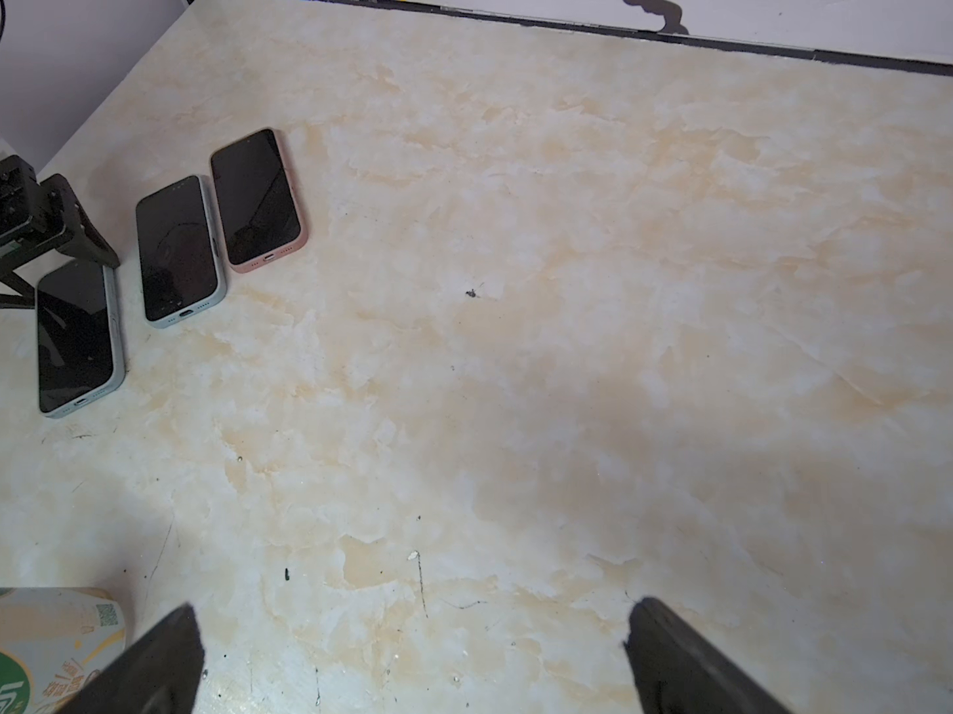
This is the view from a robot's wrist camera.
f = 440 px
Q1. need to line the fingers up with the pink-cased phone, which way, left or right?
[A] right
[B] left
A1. B

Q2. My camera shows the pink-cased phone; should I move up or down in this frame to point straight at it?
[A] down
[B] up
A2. B

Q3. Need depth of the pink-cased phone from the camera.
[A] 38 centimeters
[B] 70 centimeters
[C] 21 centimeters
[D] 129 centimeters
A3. A

